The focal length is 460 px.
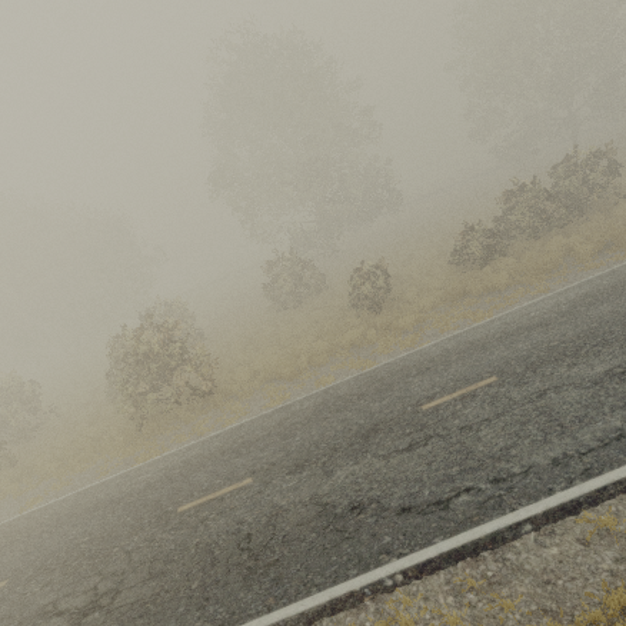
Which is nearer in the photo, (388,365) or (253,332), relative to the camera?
(388,365)

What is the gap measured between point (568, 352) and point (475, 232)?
34.0ft

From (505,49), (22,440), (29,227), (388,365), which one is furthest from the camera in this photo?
(29,227)

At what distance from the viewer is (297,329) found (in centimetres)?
2074

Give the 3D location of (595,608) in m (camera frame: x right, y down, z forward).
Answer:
(3.16, 3.35, 5.41)

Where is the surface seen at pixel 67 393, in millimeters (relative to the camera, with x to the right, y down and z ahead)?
(-15126, 4983, 26802)

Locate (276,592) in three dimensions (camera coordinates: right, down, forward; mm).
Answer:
(-577, 4257, 6850)

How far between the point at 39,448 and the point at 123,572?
13.2 m

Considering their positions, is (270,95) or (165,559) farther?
(270,95)

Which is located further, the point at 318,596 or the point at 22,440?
the point at 22,440

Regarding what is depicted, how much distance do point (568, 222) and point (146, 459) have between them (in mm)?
19320

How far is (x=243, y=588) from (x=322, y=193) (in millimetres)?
28222

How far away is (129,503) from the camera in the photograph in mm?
10868

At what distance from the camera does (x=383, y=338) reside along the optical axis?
52.3 feet

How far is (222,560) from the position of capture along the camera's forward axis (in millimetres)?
7827

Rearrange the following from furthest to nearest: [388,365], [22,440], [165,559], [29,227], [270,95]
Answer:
[29,227] > [270,95] > [22,440] > [388,365] > [165,559]

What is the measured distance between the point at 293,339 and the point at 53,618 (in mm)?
12973

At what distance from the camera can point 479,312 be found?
14.9m

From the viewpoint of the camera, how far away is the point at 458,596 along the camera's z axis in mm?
6049

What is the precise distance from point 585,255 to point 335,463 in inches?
477
